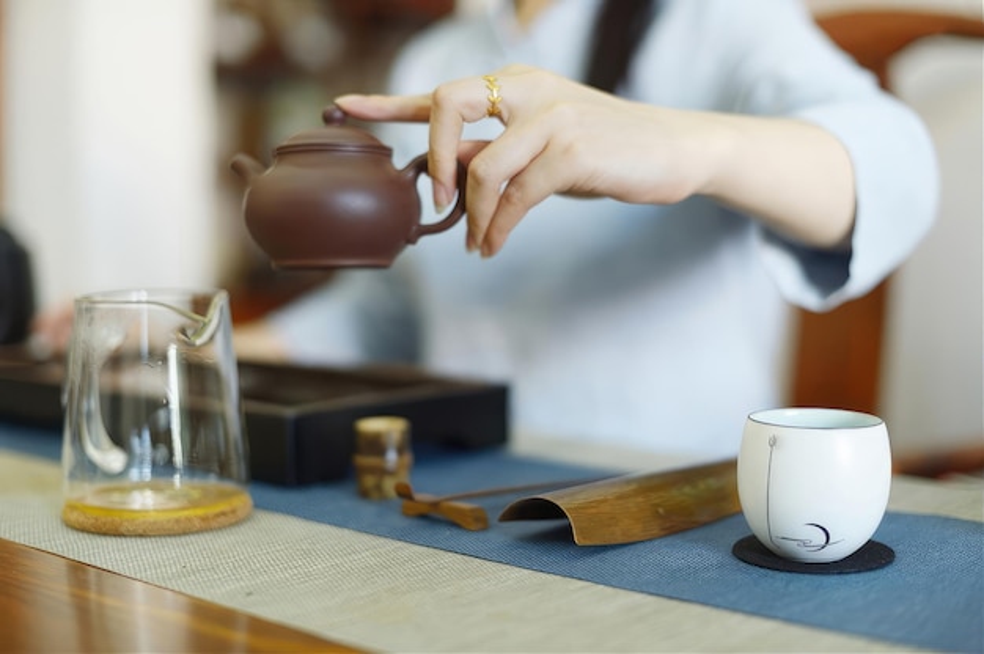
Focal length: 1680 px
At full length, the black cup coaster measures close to 0.077 m.
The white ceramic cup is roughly 0.070 m across.
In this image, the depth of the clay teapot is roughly 0.852 m.
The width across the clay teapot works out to 0.113 m.
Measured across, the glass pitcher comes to 0.094 m.
